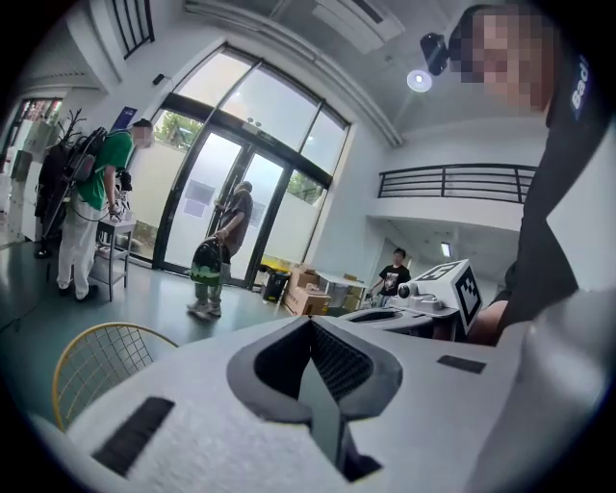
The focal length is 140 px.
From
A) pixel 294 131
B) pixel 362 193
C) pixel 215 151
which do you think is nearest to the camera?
pixel 215 151

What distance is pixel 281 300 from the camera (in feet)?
8.152

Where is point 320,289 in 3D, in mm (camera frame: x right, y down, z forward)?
(208, 769, 2484)

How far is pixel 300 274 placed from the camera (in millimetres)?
2303

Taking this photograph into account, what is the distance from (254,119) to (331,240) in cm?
260.8

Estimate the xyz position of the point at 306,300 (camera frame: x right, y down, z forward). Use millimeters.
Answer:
(-23, 781, 1972)

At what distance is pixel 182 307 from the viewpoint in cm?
123.5

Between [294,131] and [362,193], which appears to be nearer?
[294,131]

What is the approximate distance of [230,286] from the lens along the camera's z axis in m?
2.265

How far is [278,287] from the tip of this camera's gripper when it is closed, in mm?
2478

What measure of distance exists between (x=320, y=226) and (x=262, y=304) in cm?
174.4

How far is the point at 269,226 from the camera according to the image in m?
2.456

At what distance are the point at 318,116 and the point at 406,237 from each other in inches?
169.89

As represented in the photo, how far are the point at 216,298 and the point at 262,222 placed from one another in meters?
1.432

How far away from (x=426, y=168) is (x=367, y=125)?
177.4 centimetres

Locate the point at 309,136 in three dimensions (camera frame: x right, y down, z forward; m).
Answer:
(0.025, -2.204, 2.516)

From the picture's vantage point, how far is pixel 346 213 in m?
2.949

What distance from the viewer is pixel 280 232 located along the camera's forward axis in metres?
2.609

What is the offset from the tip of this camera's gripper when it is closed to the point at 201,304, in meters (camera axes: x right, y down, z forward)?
(-1.150, 0.581, 1.180)

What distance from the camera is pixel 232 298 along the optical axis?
1.924 metres

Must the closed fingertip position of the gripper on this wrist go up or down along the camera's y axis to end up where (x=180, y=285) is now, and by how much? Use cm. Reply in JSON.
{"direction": "down", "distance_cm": 49.8}

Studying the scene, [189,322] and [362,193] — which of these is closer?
[189,322]

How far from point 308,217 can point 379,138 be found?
296.5cm

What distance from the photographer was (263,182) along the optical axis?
2285mm

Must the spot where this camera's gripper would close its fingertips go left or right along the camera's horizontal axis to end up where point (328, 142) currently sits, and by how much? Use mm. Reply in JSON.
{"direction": "right", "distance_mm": 436}

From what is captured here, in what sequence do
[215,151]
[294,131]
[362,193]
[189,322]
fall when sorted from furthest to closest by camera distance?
[362,193]
[294,131]
[215,151]
[189,322]

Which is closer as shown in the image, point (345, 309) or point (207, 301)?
point (207, 301)
